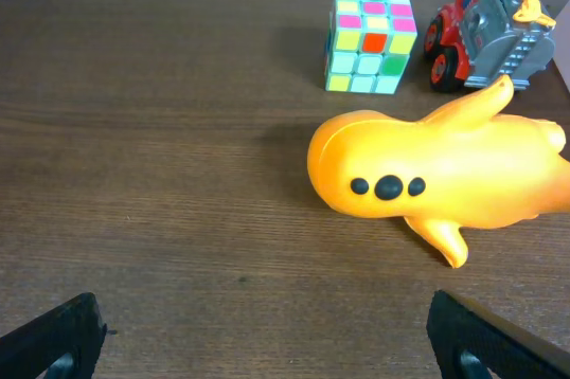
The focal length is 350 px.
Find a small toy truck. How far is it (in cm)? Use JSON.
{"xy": [485, 40], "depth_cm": 23.0}
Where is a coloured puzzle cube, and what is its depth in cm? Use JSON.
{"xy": [371, 42], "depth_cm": 24.4}
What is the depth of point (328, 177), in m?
0.183
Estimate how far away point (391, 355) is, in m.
0.177
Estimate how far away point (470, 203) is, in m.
0.182
